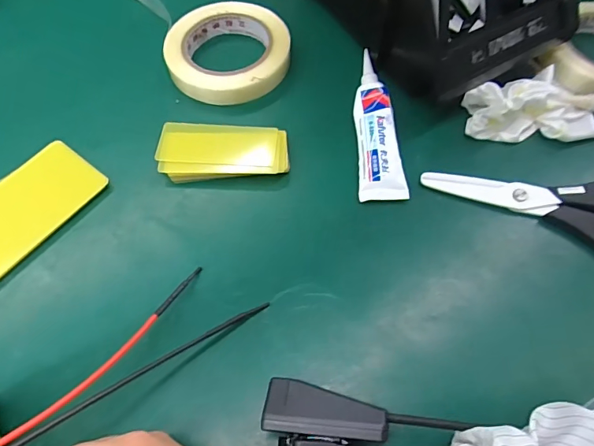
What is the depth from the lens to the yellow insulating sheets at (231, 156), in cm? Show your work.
Opposite edges: (155, 153), (288, 153)
Actual size across the view ~ 11.1 cm
Apparent size = 288 - 155 = 133 px
Focal length ~ 450 px
Distance = focal length * actual size / apparent size = 450 * 11.1 / 133 = 37.6 cm
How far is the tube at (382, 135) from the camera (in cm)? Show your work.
Opposite edges: (367, 49), (377, 200)
Actual size across the view ~ 12.8 cm
Apparent size = sqrt((377 - 367)**2 + (200 - 49)**2) = 151 px
Distance = focal length * actual size / apparent size = 450 * 12.8 / 151 = 38.1 cm
